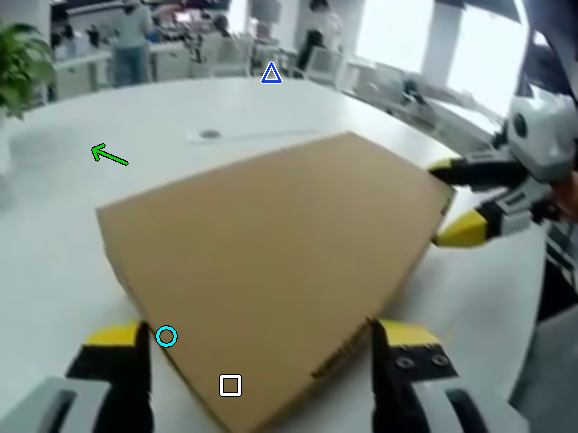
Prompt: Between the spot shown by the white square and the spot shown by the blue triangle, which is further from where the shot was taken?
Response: The spot shown by the blue triangle

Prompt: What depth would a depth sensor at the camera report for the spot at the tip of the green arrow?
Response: 36.5 centimeters

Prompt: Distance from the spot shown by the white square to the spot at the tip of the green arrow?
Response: 47.0 centimeters

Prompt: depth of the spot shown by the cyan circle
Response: 9.1 centimeters

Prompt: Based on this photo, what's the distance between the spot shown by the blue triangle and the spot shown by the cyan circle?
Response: 436.9 centimeters

